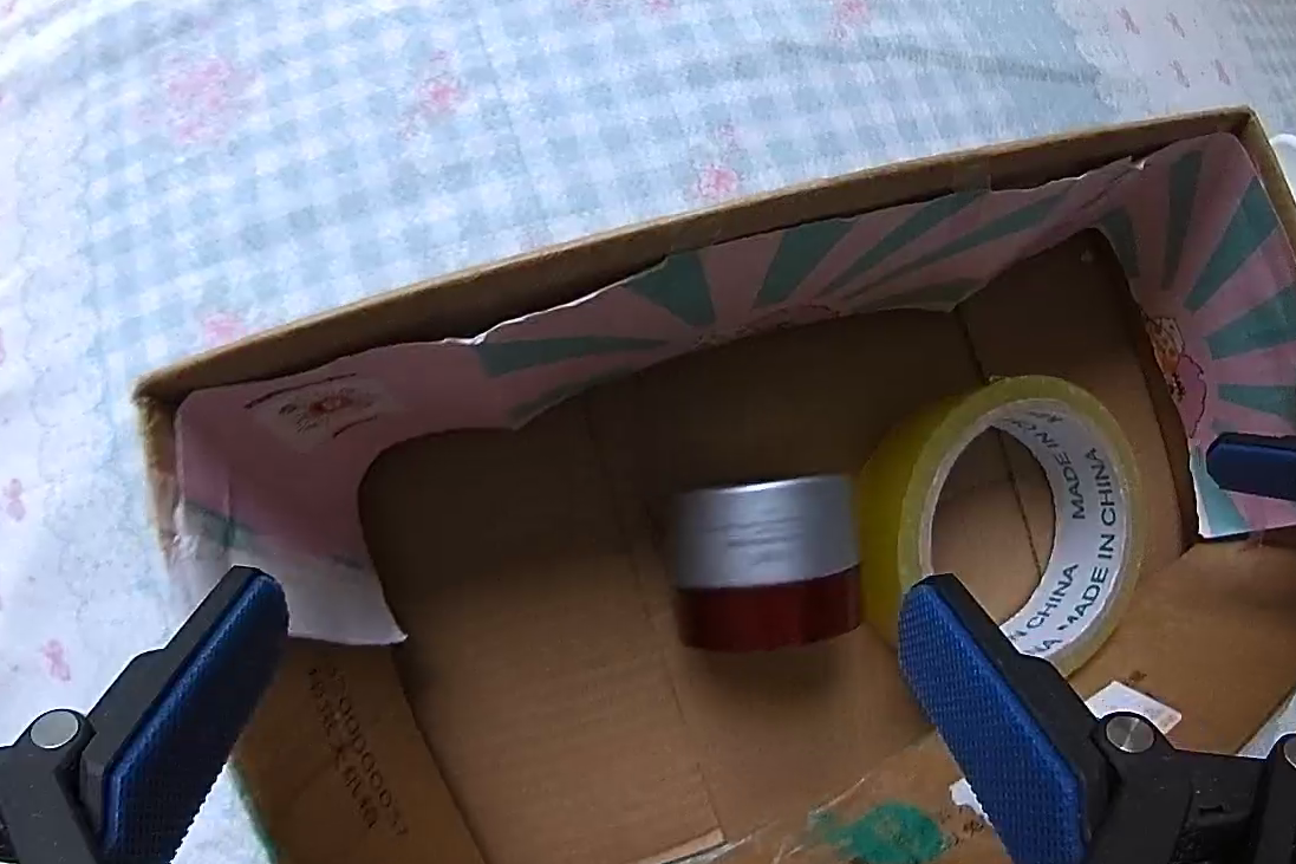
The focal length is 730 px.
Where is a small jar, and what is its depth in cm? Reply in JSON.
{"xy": [762, 562], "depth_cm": 16.9}
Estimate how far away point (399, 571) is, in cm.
20.2
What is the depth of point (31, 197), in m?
0.222
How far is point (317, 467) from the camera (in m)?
0.174
